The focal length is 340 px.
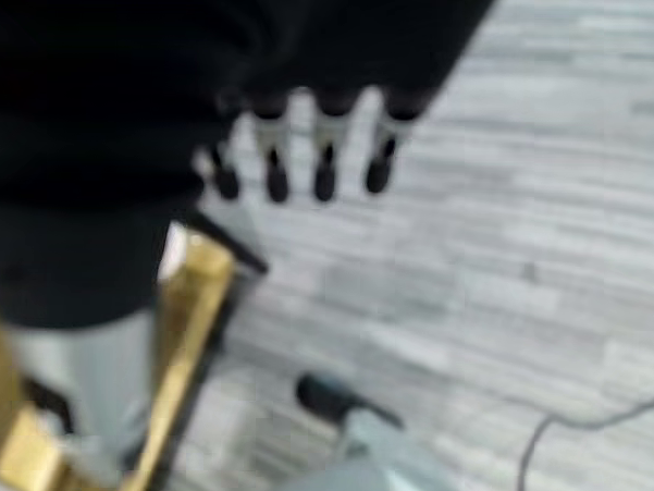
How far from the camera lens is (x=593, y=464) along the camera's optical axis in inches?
20.12

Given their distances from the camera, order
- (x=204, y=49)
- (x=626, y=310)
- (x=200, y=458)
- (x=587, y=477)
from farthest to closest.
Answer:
(x=200, y=458)
(x=626, y=310)
(x=587, y=477)
(x=204, y=49)

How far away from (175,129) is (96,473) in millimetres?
184

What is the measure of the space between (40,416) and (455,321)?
60.3cm

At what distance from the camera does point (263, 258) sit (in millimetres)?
753

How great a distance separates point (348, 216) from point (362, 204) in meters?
0.04

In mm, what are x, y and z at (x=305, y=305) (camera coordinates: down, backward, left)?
(123, -693, 45)

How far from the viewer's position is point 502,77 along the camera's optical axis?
0.75 metres

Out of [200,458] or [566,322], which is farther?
[200,458]

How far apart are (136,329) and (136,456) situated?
0.10 metres

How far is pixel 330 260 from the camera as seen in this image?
2.337 ft

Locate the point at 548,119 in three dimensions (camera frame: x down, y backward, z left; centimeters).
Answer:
(-24.3, -70.1, -42.7)

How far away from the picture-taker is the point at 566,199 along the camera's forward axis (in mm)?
646

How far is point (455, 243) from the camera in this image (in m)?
0.67

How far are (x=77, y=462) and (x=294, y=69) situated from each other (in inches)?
7.54

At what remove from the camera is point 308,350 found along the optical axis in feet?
2.17

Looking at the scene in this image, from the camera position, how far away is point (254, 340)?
2.279ft

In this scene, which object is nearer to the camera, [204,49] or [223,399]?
[204,49]

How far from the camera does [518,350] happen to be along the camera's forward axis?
58.4cm

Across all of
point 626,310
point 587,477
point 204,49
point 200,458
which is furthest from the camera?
point 200,458

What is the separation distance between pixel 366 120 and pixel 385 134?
28.08 inches

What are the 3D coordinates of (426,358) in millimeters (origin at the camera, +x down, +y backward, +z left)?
(200, -610, -174)
